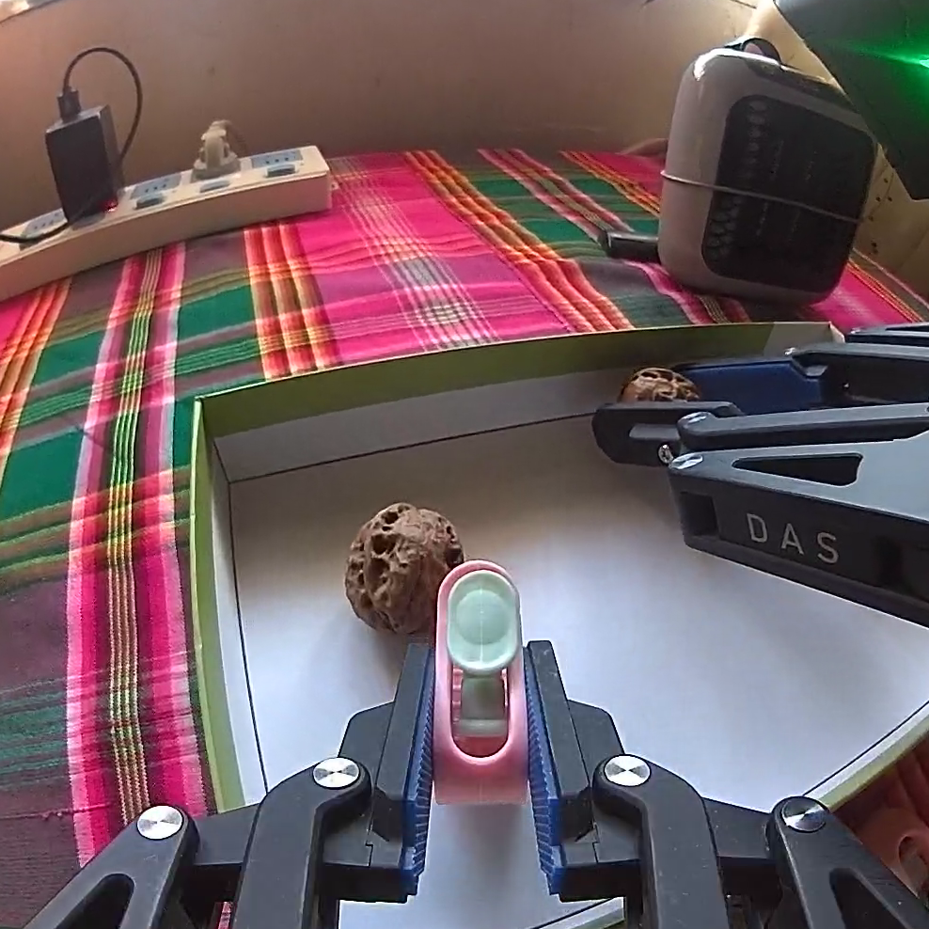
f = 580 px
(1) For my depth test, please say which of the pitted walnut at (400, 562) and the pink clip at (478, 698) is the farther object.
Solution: The pitted walnut is deeper.
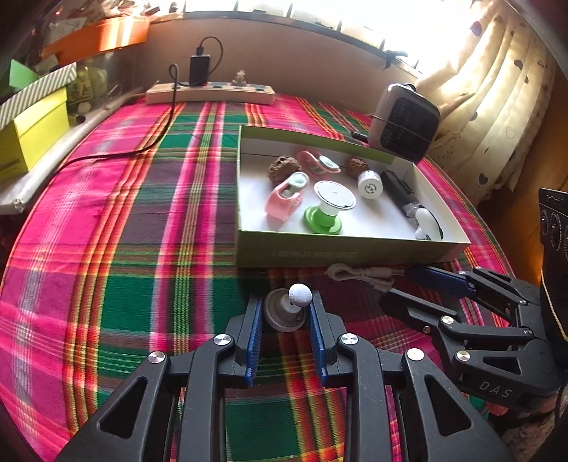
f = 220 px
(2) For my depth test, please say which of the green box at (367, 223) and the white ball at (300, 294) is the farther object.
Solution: The green box is deeper.
